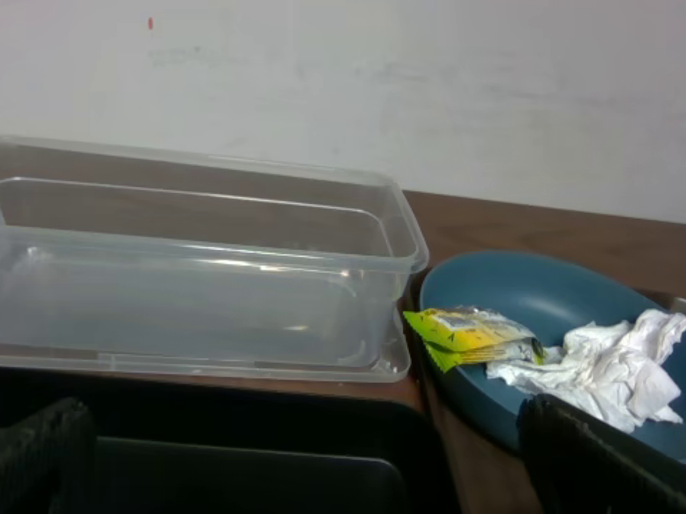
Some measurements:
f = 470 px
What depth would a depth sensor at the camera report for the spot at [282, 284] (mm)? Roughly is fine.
Roughly 282 mm from the viewpoint.

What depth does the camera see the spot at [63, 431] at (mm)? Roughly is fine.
It's about 83 mm away.

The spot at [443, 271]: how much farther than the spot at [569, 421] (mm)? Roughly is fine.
My estimate is 301 mm.

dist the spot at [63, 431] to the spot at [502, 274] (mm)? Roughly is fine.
Looks like 380 mm.

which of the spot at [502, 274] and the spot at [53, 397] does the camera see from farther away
Probably the spot at [502, 274].

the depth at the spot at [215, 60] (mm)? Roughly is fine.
Approximately 529 mm.

